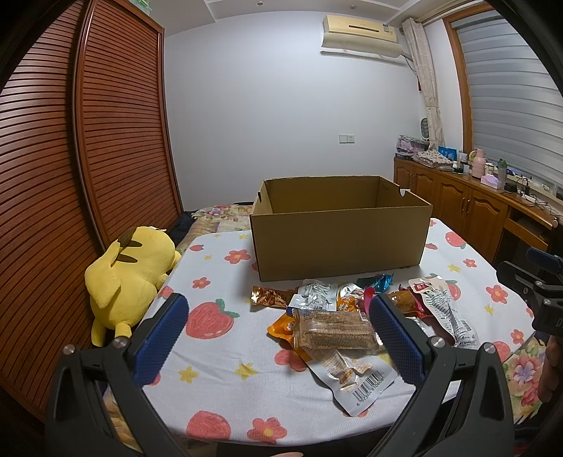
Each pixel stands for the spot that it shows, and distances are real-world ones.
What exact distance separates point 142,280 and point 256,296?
1.511ft

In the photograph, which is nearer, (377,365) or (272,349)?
(377,365)

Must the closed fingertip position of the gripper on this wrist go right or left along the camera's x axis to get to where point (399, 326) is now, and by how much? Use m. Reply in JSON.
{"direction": "right", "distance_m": 0.051}

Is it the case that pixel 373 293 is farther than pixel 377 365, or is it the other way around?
pixel 373 293

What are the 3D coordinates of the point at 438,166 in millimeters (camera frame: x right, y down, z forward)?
(1369, -579, 1421)

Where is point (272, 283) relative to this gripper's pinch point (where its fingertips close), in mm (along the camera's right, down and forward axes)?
(-11, 50, 224)

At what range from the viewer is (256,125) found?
1945 mm

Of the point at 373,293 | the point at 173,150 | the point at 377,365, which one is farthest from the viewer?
the point at 173,150

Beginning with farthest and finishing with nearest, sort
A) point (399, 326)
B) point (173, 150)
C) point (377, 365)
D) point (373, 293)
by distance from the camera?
point (173, 150), point (373, 293), point (377, 365), point (399, 326)

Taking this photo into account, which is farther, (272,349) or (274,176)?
(274,176)

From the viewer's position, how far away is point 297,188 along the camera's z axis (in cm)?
51.7

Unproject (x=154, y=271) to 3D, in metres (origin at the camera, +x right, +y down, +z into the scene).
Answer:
(-0.401, 0.123, 0.602)

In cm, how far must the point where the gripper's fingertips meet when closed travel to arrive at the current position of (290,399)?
14.1

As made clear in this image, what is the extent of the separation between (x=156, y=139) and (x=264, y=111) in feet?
4.138

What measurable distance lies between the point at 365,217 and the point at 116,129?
950 mm

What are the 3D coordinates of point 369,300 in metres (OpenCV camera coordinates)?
(0.122, 0.092, 0.268)

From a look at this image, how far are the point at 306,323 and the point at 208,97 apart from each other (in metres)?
2.266

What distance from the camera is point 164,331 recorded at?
78 mm

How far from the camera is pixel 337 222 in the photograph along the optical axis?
0.306 m

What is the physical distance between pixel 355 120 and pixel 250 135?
3.634 ft

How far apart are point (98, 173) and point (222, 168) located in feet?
5.399

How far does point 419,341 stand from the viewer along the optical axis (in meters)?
0.063

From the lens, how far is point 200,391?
7.02 inches

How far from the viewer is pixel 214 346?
24.0cm

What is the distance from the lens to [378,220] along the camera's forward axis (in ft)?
1.000

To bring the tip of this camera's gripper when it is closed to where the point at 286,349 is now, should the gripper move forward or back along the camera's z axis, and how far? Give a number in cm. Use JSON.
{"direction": "forward", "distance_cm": 10.3}

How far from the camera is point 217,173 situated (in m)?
2.144
